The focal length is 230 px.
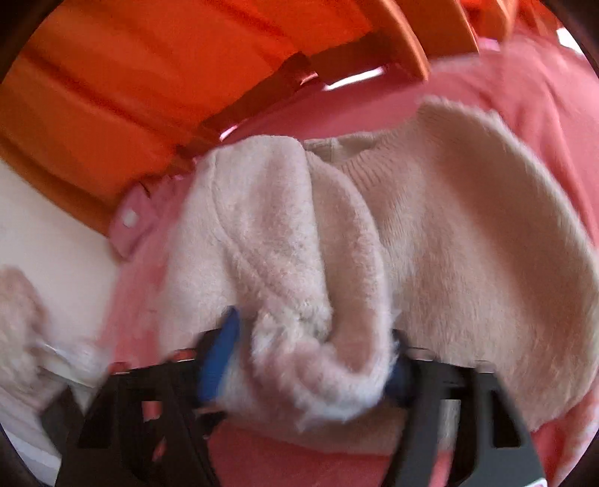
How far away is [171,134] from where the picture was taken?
40.1cm

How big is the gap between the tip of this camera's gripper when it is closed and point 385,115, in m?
0.24

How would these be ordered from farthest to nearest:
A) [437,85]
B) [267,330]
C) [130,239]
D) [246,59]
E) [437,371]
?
[130,239]
[246,59]
[437,85]
[267,330]
[437,371]

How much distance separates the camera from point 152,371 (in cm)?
6.4

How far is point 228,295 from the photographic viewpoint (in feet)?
0.36

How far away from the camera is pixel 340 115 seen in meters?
0.28

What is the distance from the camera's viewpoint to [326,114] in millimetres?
298

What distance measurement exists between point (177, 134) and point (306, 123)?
302 millimetres

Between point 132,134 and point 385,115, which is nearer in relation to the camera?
point 385,115

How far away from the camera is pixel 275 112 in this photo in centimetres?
38.8

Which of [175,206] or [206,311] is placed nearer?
[206,311]

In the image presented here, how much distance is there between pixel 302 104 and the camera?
0.35 meters

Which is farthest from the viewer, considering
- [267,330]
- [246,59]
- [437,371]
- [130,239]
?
[130,239]

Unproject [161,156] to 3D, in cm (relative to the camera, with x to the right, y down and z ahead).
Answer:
(-33.4, -23.2, 43.8)

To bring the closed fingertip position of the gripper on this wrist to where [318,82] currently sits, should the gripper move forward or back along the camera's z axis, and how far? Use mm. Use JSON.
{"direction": "forward", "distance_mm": 210}

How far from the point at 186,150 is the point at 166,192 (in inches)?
5.01

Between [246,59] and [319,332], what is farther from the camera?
[246,59]

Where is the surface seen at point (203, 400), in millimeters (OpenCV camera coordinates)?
(-34, 51, 63)

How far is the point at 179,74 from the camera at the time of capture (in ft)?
0.90

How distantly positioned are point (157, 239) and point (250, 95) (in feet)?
1.25

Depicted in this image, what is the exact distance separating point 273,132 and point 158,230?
357mm

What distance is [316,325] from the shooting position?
9.6 centimetres

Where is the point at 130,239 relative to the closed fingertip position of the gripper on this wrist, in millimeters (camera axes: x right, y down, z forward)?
(-436, -74, 335)

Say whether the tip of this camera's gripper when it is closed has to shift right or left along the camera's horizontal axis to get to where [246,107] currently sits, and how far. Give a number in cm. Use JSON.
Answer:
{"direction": "left", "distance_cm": 10.8}

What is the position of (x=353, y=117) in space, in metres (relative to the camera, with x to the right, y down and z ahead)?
(0.069, -0.180, 0.258)

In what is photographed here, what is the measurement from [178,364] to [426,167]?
176 mm
